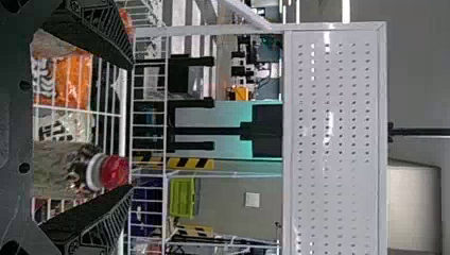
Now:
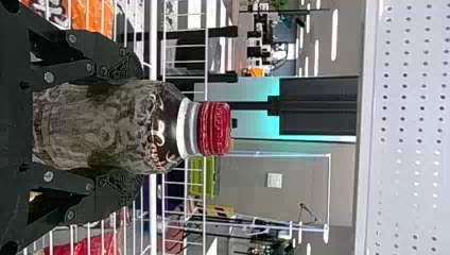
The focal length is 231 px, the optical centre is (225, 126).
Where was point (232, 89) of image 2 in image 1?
[210, 114]
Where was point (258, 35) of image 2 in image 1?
[242, 55]
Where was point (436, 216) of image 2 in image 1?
[340, 235]
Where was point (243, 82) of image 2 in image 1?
[220, 107]
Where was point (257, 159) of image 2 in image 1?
[235, 180]
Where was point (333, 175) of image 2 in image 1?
hidden
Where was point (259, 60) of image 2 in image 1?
[243, 78]
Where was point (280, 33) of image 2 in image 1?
[264, 53]
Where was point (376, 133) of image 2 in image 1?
[295, 171]
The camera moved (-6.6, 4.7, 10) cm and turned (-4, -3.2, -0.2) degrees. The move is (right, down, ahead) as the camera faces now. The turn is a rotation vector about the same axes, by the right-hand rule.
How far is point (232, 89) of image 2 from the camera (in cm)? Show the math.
In image 1: (210, 114)
Lens distortion: small
Corrected for the turn = (210, 114) rotated by (4, 3.2, 0.2) degrees = (223, 98)
Parallax in x = 223 - 232 = -9 px, too small to triangulate
Depth ≈ 208.5 cm
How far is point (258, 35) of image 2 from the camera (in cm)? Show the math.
In image 1: (242, 55)
Lens distortion: small
Corrected for the turn = (242, 55) rotated by (4, 3.2, 0.2) degrees = (256, 37)
Parallax in x = 256 - 258 = -2 px, too small to triangulate
Depth ≈ 868.0 cm
